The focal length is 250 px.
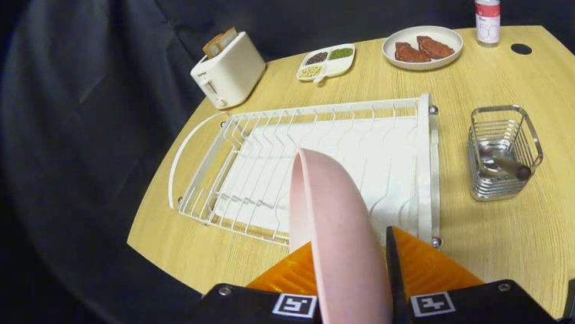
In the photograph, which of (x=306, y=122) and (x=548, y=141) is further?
(x=306, y=122)

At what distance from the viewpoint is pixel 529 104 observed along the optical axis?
0.265 meters

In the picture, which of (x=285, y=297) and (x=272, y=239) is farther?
(x=272, y=239)

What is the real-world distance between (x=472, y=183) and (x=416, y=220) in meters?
0.089

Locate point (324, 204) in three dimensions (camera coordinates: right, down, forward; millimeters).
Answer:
(16, 22, 112)

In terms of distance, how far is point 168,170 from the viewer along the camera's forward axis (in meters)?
0.665

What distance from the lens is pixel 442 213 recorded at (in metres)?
0.274

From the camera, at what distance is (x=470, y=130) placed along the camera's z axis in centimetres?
24.7

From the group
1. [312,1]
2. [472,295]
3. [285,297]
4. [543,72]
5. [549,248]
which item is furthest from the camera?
[312,1]

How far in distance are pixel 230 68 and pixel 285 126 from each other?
0.877ft

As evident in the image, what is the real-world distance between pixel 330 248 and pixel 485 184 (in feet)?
0.782

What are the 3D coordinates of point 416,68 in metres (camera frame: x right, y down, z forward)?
(0.258, -0.221, 0.435)

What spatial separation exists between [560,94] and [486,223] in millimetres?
321

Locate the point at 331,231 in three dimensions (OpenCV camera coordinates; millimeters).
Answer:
(16, 33, 100)

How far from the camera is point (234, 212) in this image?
1.462 ft

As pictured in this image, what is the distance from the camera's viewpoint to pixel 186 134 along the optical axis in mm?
741

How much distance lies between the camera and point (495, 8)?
29.2 centimetres

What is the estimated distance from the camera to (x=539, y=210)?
19.3 centimetres

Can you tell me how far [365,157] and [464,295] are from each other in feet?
1.069

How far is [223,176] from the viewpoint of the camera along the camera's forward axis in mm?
511

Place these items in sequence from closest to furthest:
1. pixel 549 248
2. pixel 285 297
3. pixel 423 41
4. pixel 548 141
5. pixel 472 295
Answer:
pixel 472 295
pixel 285 297
pixel 549 248
pixel 548 141
pixel 423 41

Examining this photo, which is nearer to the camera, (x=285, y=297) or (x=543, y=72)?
(x=285, y=297)

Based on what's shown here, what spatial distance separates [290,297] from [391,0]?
782 mm
